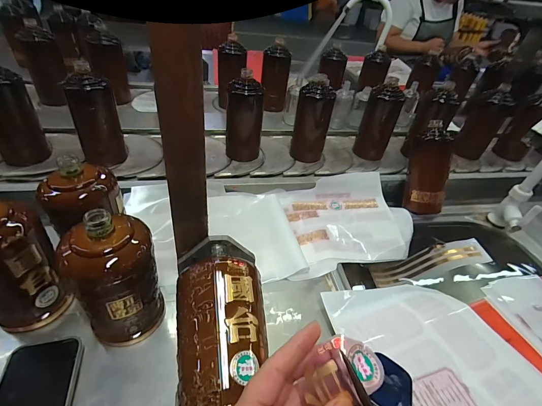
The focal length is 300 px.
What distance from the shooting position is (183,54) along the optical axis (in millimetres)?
239

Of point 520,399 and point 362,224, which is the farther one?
point 362,224

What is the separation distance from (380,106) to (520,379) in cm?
55.0

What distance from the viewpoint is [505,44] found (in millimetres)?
1401

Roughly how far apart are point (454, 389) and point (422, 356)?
0.153ft

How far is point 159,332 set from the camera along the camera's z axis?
398 mm

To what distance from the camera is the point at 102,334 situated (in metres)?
0.380

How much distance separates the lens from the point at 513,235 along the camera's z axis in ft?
2.073

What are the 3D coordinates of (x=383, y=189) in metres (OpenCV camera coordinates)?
(0.255, -0.030, 0.675)

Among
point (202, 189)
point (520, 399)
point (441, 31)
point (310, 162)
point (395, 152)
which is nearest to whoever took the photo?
point (202, 189)

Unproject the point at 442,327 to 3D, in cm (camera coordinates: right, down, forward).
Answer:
(24.7, 17.9, 42.8)

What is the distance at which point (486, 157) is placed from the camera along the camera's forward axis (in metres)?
0.836

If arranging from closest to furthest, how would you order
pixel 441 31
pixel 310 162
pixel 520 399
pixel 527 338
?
1. pixel 520 399
2. pixel 527 338
3. pixel 310 162
4. pixel 441 31

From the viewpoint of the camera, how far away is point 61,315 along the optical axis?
408 mm

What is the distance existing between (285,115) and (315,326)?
0.694 meters

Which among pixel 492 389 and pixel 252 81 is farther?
pixel 252 81

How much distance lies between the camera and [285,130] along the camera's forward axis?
783 millimetres

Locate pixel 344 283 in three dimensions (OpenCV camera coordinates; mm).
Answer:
(120, 133, 489)

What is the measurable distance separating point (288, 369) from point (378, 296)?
32.2cm

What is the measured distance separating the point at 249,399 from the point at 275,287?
0.281 m

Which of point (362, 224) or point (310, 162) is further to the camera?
point (310, 162)

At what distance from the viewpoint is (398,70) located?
146.2cm

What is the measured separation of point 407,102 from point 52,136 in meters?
0.920
